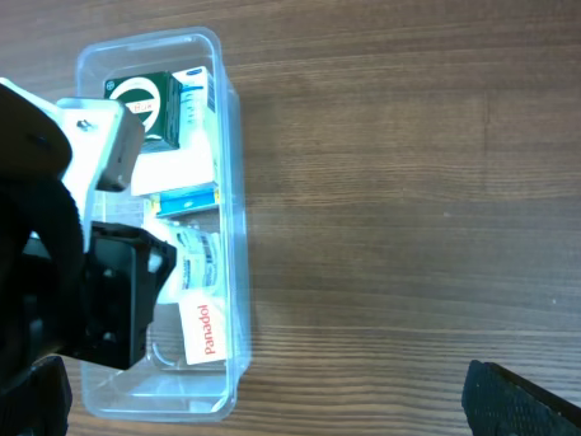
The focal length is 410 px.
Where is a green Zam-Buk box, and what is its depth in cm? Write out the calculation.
Location: (149, 90)
Edges: (141, 75), (150, 151)
Size in pixels = √((150 − 141)² + (151 − 75)²) = 77 px
Actual size ≈ 6.4 cm
Distance from the camera = focal length × actual size ÷ size in pixels = 410 × 6.4 ÷ 77 = 34.1 cm
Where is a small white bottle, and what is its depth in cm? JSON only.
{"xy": [197, 272], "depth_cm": 37.8}
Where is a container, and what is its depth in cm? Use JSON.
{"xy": [169, 389], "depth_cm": 37.0}
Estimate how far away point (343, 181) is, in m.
0.409
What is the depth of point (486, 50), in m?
0.394
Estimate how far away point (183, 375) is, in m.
0.415
